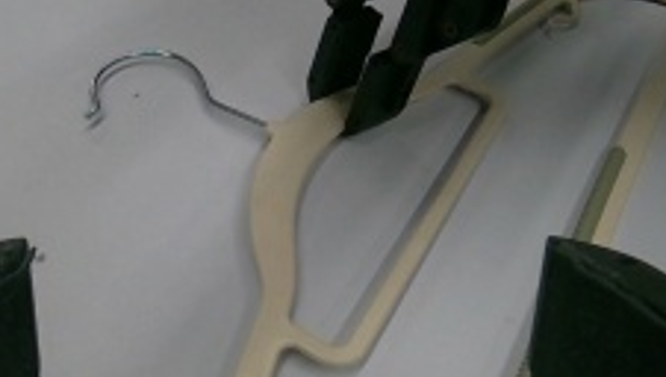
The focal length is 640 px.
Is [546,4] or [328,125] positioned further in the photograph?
[546,4]

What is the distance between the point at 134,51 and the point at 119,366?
15.1cm

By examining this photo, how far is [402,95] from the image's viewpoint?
0.255 meters

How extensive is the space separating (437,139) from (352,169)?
0.041 meters

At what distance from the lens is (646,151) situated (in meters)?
0.291

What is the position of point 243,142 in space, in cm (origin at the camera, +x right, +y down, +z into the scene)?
(-3.7, -1.8, 25.6)

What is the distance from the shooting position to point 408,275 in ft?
0.748

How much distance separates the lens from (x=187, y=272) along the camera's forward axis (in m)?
0.213

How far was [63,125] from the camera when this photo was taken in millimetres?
245

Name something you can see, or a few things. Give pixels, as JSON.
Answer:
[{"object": "hanger", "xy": [278, 222]}]

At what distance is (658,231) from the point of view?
26.4 cm

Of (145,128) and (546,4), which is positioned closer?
(145,128)

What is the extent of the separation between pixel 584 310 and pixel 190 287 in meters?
0.144

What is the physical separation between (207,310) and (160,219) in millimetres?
41

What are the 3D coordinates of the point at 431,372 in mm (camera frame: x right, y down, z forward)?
(30, 58, 207)

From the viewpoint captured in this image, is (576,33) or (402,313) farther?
(576,33)

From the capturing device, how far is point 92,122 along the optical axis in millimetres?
249

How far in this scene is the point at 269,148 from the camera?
25.3 centimetres
